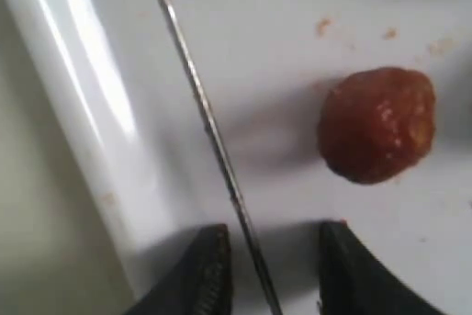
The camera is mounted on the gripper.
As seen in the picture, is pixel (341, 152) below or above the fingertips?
above
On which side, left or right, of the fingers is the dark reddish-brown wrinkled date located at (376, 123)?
right
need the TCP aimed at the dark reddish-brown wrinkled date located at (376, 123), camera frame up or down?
up
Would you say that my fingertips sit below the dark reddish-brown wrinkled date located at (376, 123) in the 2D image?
yes
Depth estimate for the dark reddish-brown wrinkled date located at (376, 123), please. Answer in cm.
8.8 cm
